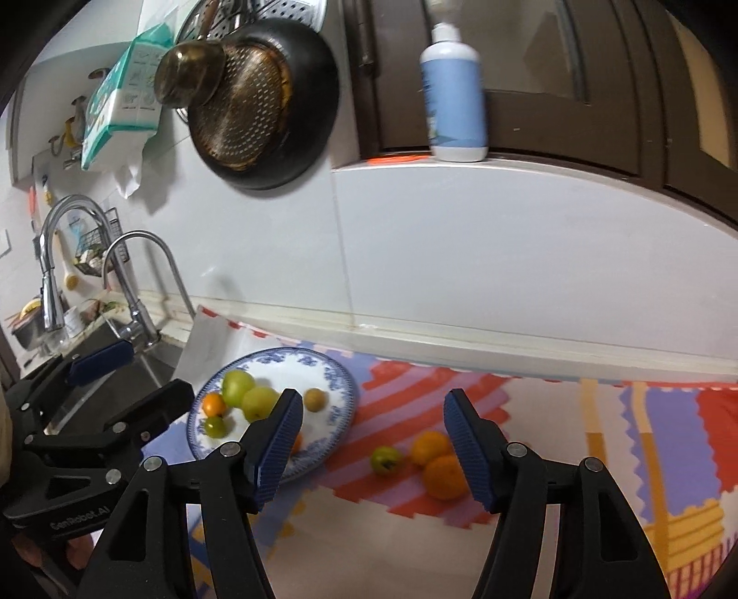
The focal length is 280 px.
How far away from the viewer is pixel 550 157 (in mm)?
244

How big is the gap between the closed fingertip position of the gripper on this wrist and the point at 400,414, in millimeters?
198

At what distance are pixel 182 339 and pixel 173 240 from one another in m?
0.204

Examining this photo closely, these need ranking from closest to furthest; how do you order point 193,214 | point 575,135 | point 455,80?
1. point 455,80
2. point 575,135
3. point 193,214

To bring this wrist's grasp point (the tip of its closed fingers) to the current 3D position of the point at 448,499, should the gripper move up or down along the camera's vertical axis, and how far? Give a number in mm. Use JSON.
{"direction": "down", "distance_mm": 122}

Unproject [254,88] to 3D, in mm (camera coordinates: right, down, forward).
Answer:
(-121, -235, 201)

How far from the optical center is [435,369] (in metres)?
0.350

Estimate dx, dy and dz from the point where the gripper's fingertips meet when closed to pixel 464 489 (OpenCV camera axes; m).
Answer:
(0.078, 0.113, 0.075)

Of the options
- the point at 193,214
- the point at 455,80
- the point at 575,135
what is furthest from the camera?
the point at 193,214

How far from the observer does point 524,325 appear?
0.990 feet

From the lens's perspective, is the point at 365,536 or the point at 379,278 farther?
the point at 379,278

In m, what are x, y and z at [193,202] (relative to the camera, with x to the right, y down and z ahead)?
(-0.296, -0.189, 0.373)

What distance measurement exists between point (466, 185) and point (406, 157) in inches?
3.35

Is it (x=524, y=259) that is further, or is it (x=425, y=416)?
(x=425, y=416)

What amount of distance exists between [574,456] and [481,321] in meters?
0.196

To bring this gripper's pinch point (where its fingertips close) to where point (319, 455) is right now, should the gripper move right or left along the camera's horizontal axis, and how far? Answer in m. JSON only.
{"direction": "left", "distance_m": 0.055}

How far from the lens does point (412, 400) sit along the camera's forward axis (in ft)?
1.067

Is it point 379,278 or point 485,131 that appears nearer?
point 485,131

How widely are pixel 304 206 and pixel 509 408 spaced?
341 mm

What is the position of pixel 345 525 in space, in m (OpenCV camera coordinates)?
(-0.025, 0.186, 0.203)

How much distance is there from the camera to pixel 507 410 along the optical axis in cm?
29.1

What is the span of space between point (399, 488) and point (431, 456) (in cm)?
4.4

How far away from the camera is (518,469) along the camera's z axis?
0.064m

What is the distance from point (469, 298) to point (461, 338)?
0.054 m

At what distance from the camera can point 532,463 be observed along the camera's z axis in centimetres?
6.5

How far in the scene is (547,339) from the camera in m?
0.297

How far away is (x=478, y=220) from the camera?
0.259 meters
